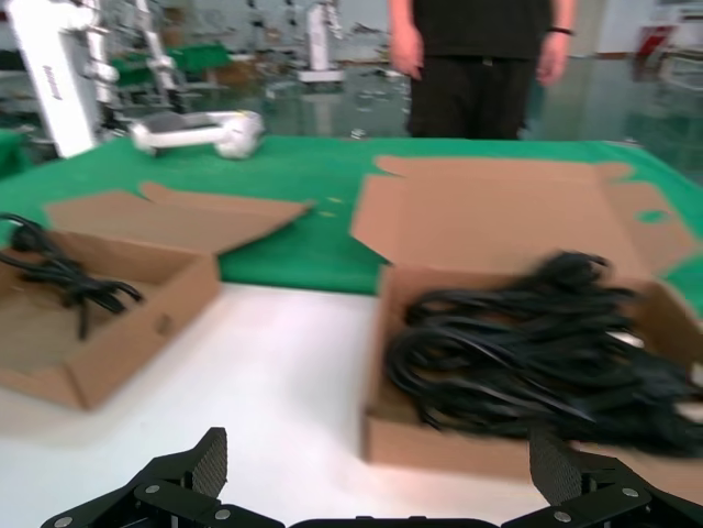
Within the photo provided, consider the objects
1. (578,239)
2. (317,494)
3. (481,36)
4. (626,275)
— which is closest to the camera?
(317,494)

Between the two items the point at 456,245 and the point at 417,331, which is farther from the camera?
the point at 456,245

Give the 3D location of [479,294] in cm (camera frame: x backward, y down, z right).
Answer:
(-38.3, 2.5, 11.2)

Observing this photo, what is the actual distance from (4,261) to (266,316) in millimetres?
275

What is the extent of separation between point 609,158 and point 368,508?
2.462ft

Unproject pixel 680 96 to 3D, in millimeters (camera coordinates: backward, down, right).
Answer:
(-4282, -1710, 3292)

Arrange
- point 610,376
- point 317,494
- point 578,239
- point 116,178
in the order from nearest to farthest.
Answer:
point 317,494 < point 610,376 < point 578,239 < point 116,178

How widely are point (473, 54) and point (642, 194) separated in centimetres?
71.1

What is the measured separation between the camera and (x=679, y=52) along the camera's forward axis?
4.618 m

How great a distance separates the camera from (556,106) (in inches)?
165.33

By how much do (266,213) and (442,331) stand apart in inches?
14.13

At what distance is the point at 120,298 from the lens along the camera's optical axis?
462mm

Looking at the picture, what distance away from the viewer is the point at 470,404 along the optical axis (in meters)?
0.271

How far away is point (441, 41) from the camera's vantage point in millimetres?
1028

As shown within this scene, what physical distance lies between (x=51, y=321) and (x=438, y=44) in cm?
98.7

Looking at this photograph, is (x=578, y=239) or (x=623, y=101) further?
(x=623, y=101)

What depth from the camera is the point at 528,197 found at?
48.8 cm

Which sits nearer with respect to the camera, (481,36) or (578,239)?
(578,239)

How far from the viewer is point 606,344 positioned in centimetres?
30.9

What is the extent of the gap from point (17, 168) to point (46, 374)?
4.276ft

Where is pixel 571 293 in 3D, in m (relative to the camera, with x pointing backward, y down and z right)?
(-0.365, 0.023, 0.186)

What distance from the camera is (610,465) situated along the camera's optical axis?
113 millimetres

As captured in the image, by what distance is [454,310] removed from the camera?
0.389 m
